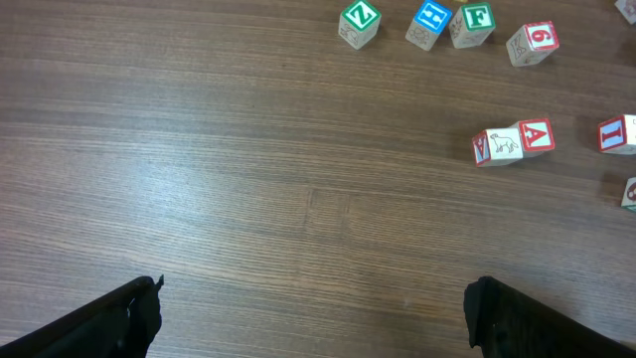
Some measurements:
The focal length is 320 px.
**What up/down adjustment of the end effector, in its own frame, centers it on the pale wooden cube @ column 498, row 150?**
The gripper should go 1.2 inches down.

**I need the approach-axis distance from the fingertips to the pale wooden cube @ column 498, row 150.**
It's 7.9 inches.

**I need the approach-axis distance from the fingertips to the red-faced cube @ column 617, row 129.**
It's 8.7 inches.

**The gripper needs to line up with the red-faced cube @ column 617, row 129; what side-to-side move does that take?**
Looks like 11.0 inches right.

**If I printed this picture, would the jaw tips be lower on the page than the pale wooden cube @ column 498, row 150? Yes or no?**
Yes.

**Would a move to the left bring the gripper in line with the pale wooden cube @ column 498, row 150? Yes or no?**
no

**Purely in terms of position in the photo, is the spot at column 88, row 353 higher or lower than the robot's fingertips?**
In the photo, the spot at column 88, row 353 appears lower than the robot's fingertips.

